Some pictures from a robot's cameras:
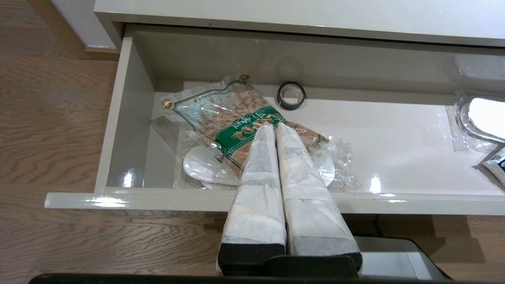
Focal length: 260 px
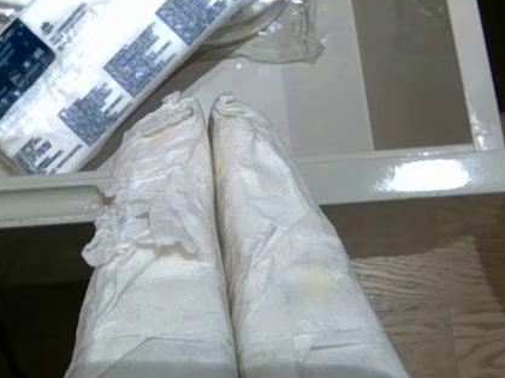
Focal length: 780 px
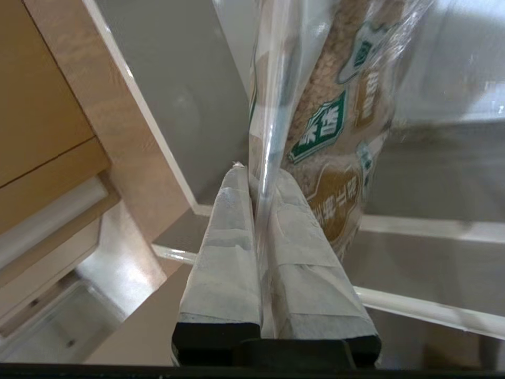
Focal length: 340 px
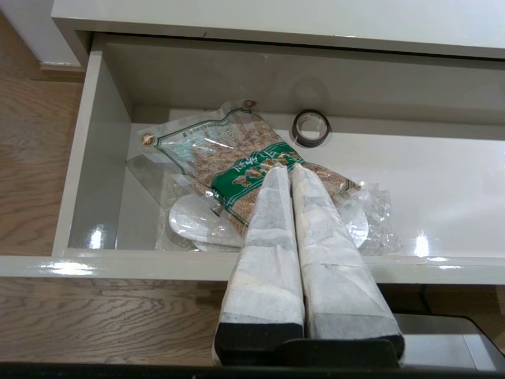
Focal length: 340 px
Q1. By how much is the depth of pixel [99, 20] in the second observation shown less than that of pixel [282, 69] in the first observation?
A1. 3.0 inches

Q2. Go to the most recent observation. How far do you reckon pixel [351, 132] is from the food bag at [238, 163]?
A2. 9.7 inches

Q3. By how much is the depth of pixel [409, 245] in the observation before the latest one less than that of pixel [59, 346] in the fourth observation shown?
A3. 23.2 inches

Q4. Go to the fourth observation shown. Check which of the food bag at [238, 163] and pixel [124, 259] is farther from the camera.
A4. the food bag at [238, 163]

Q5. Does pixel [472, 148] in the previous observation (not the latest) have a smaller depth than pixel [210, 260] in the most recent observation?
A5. yes

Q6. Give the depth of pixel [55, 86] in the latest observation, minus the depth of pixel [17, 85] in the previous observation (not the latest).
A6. -9.5 inches

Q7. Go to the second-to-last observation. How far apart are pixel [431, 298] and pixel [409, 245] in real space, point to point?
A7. 1.8 inches

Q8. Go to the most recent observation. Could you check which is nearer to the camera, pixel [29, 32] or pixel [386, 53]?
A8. pixel [386, 53]

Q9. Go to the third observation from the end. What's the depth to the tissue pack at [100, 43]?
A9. 18.9 inches

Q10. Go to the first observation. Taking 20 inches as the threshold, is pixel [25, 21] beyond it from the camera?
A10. yes

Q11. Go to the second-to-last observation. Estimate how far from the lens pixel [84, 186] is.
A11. 65.4 inches

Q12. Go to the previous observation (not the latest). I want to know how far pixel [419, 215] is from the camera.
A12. 10.1 inches

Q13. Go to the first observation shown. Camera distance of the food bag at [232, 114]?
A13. 21.2 inches

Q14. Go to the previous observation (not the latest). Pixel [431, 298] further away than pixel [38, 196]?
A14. no

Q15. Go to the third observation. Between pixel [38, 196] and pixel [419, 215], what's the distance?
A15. 62.6 inches

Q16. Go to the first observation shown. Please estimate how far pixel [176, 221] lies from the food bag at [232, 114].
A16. 20.6 inches

